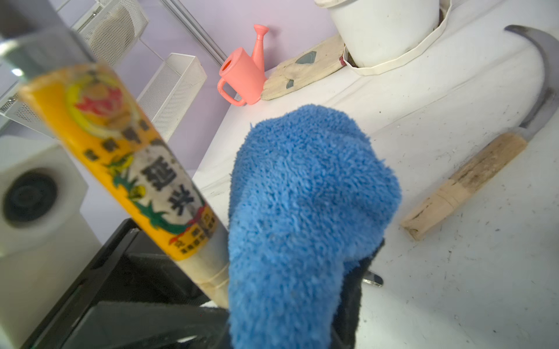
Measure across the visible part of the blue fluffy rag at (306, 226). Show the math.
Actual size ≈ 5.2 cm
Endpoints: (229, 226), (386, 226)
Size in the image = 386 - 229 = 157 px
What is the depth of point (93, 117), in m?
0.047
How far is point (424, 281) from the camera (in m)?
0.185
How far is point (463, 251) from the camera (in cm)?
17.8
